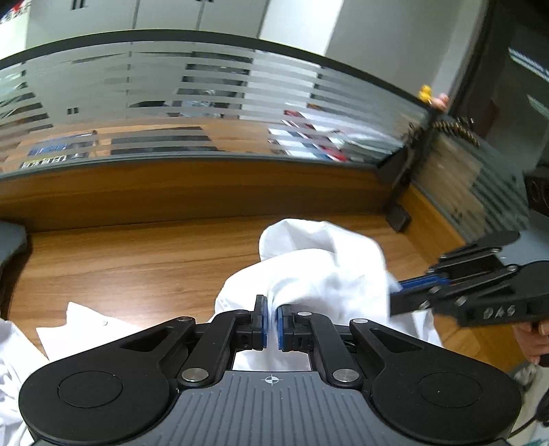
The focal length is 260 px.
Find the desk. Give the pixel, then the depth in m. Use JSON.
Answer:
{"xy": [137, 261], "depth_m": 0.367}

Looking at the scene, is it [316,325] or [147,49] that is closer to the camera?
[316,325]

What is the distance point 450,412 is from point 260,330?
71 millimetres

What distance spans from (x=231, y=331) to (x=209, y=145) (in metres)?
0.370

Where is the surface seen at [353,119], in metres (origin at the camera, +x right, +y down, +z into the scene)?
(0.147, -0.221, 0.452)

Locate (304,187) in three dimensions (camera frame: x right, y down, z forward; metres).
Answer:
(0.052, -0.091, 0.513)

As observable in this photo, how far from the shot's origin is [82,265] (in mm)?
321

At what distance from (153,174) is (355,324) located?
38.3 centimetres

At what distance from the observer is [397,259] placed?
54.3cm

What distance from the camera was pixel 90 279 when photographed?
1.019 feet

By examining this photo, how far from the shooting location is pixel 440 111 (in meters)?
0.471

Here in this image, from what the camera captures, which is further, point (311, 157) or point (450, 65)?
point (450, 65)

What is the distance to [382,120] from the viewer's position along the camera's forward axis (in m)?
0.472

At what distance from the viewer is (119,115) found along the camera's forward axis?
28.9 centimetres

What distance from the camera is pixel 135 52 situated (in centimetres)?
23.3

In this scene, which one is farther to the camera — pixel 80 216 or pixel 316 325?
pixel 80 216

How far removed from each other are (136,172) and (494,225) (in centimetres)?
71.4

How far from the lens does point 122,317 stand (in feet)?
0.951
